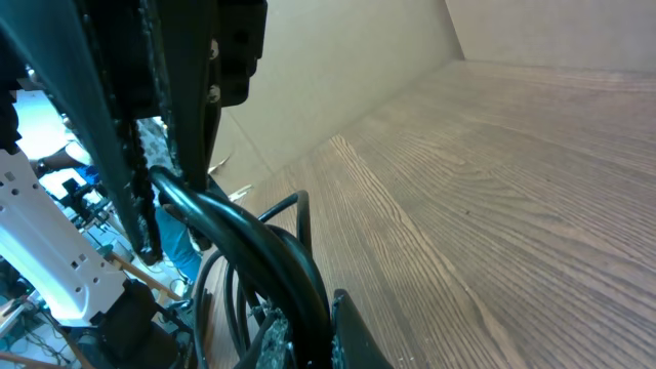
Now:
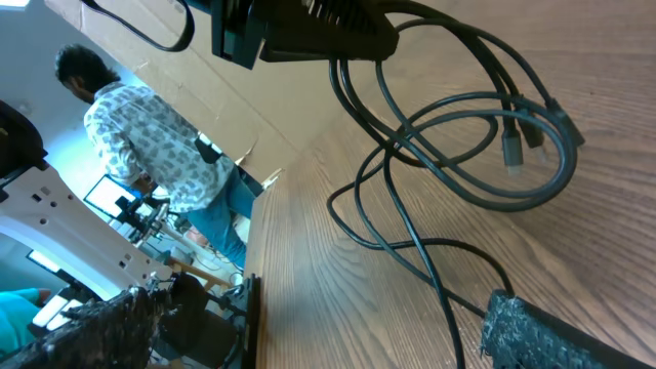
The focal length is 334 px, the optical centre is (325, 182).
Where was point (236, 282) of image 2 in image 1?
[176, 289]
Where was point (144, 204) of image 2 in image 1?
[94, 191]
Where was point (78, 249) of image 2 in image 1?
[32, 240]
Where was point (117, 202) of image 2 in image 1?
[64, 184]
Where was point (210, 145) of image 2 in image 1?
hidden
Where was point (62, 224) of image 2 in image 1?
[19, 215]
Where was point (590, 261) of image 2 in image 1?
[529, 334]
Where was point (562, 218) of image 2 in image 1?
[510, 289]
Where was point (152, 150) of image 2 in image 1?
hidden
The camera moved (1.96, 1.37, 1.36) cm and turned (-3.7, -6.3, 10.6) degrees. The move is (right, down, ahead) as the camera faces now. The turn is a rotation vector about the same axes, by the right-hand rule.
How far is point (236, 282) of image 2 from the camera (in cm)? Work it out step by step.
In image 1: (176, 289)
Lens distortion: small
Without the rotation = (176, 289) rotated by (3.7, 6.3, -10.6) degrees = (239, 283)
Parallax in x = 239 - 236 = 3 px, too small to triangulate
Depth by eye ≈ 278.3 cm
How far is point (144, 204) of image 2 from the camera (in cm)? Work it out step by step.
In image 1: (94, 191)
Lens distortion: small
Without the rotation = (94, 191) rotated by (3.7, 6.3, -10.6) degrees = (148, 206)
Parallax in x = 148 - 144 = 4 px, too small to triangulate
Depth by eye ≈ 253.9 cm
